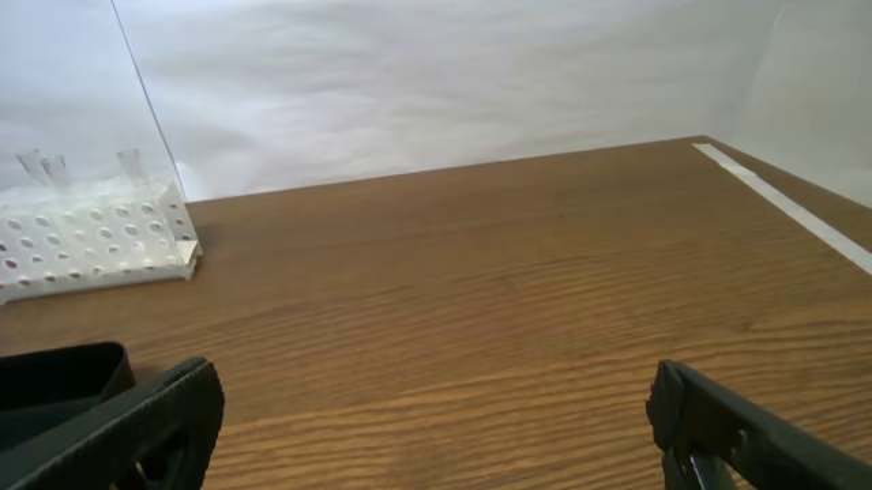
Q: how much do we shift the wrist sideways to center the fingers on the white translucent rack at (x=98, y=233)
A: 33.3 cm to the left
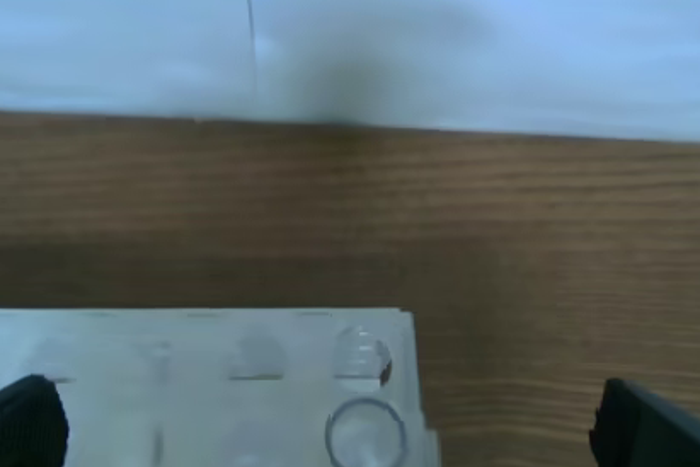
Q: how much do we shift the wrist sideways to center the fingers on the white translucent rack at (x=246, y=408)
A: 2.6 cm to the left
